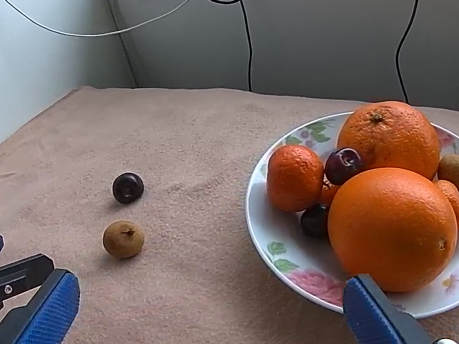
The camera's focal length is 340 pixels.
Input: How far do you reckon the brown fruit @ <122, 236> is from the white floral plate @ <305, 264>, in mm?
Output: roughly 124 mm
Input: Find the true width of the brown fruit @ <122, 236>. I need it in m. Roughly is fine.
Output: Around 0.03 m across.
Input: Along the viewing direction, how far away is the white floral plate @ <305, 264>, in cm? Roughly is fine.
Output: Approximately 18 cm.
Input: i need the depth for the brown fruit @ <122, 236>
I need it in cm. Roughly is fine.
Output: The depth is 23 cm.
